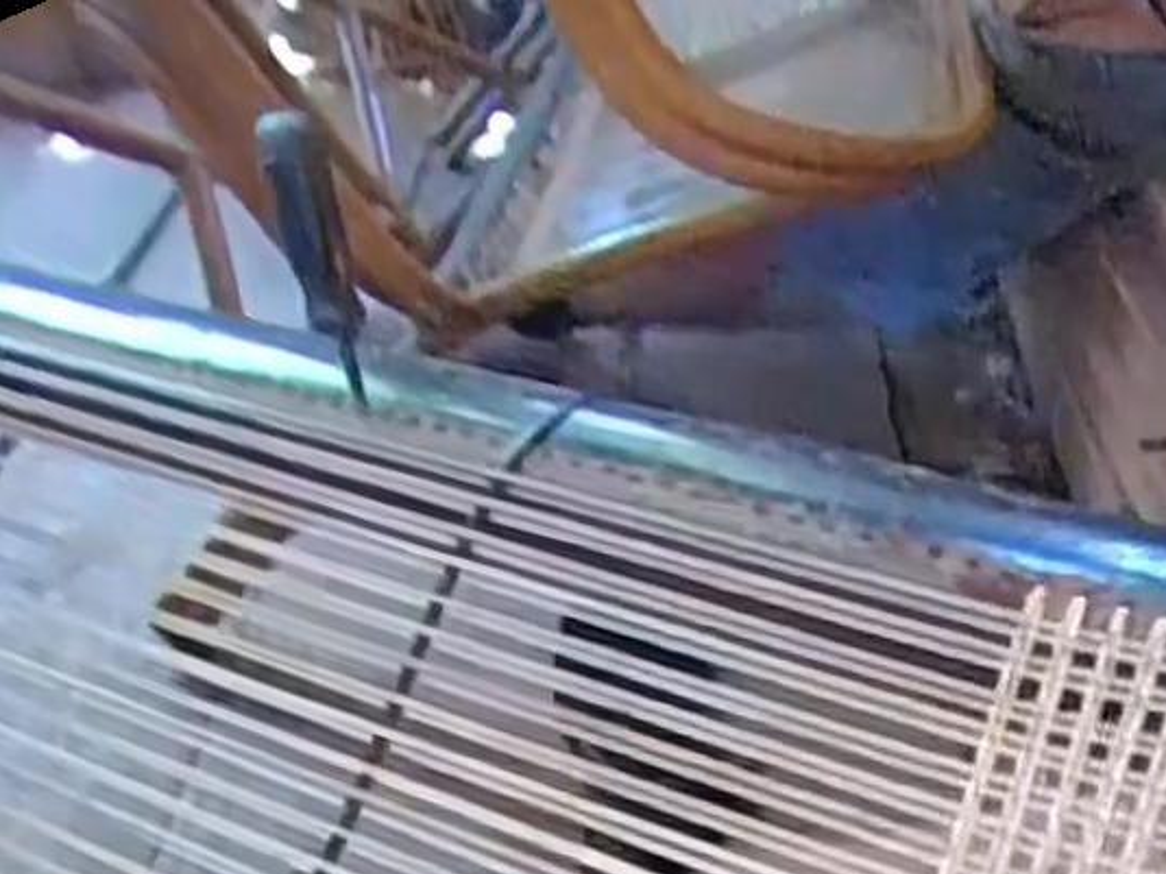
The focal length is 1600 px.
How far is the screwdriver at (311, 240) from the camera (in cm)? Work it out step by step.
Edges: (292, 108), (356, 403)
True size across the view ≈ 11.4 cm
Size in pixels = √((356 - 292)² + (403 - 108)²) = 302 px
Depth = focal length × true size / size in pixels = 1600 × 11.4 / 302 = 60.4 cm
